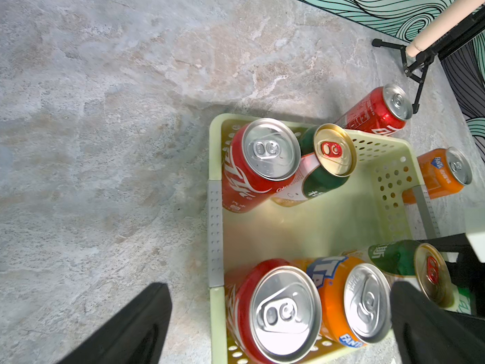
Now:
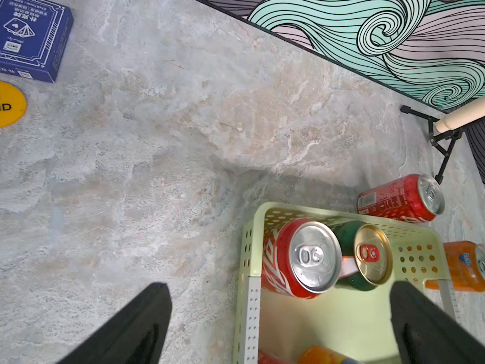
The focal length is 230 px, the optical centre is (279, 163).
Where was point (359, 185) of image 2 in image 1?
[333, 116]
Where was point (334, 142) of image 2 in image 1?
[303, 76]
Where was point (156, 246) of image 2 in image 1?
[119, 178]
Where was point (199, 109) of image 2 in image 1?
[152, 47]
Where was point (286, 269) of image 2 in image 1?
[242, 163]
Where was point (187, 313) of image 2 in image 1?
[160, 238]
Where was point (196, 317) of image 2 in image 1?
[170, 242]
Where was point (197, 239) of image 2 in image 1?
[163, 171]
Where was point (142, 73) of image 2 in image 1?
[81, 12]
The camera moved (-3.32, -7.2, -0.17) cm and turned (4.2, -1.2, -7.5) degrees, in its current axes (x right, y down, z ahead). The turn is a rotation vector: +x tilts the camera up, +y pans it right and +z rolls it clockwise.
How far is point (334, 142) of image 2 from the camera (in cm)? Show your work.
Same point in image 1: (303, 76)
Lens distortion: small, but non-square pixels can throw off triangulation
Depth ≈ 42.8 cm
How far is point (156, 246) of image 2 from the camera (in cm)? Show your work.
Same point in image 1: (119, 178)
Lens distortion: small, but non-square pixels can throw off triangulation
Depth ≈ 24.7 cm
